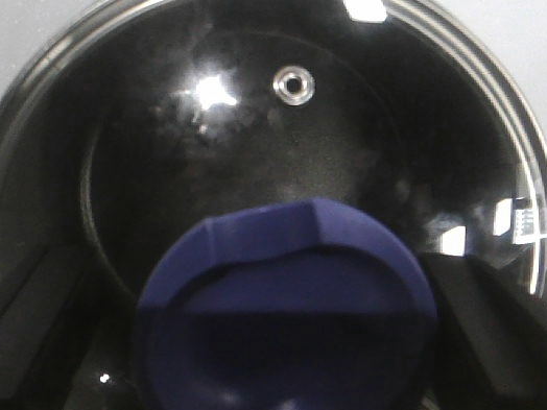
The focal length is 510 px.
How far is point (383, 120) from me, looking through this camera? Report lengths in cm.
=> Roughly 22.6 cm from the viewpoint.
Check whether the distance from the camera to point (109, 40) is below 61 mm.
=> No.
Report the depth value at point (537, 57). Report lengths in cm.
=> Looks like 23.7 cm.
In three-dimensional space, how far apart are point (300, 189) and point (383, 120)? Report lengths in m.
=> The distance is about 0.048 m.
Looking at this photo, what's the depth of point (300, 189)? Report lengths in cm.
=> About 23.4 cm.
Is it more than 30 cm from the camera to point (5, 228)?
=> No.
